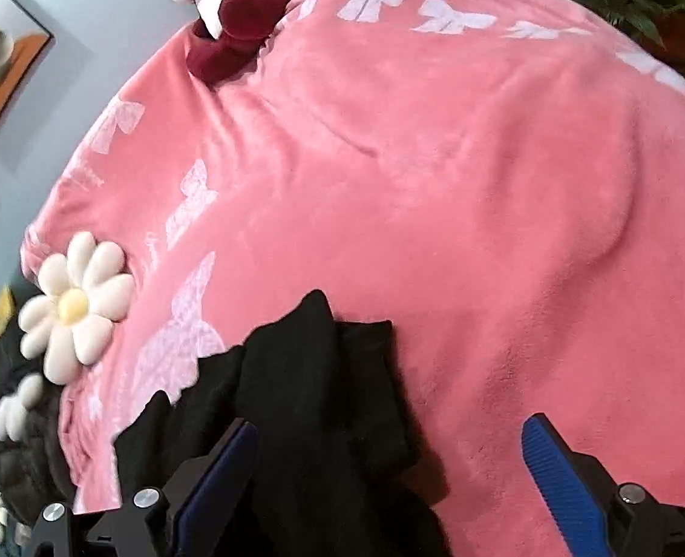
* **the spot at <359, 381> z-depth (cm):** 21
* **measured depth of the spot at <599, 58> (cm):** 24
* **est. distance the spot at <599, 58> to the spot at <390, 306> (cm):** 30
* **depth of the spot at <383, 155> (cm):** 41
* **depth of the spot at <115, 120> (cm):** 100
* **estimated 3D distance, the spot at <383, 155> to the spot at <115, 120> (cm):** 109
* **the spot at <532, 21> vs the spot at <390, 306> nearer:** spot at <390, 306>
